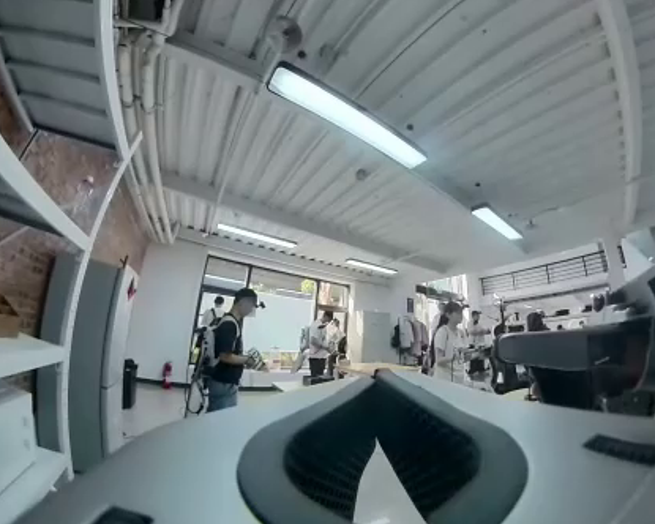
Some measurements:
### please estimate depth for the spot at pixel (x=300, y=278)
Measure in feet.
18.6 ft or so.

### Check whether the distance from the camera to the spot at pixel (x=449, y=235) exceeds 7 ft. Yes or no?
Yes

### Between the spot at pixel (x=475, y=254) and the spot at pixel (x=535, y=119), what's the distance? Measure in feet.
Close to 10.9 ft.

